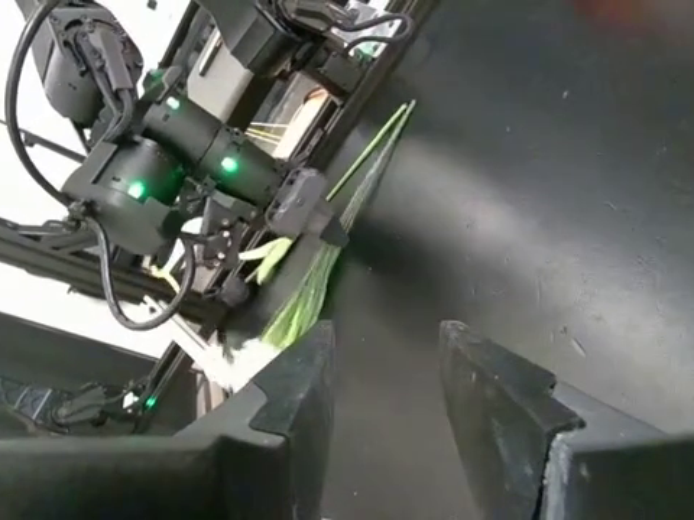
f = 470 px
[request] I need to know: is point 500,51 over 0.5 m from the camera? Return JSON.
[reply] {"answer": false}
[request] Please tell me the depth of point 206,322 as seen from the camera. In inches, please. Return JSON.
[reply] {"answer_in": 24.1}
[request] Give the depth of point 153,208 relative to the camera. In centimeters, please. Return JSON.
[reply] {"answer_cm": 32.2}
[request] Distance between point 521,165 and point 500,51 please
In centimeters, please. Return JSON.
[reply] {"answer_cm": 13.1}
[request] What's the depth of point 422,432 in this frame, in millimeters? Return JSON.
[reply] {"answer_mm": 306}
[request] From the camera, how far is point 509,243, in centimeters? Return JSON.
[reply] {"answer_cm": 30.9}
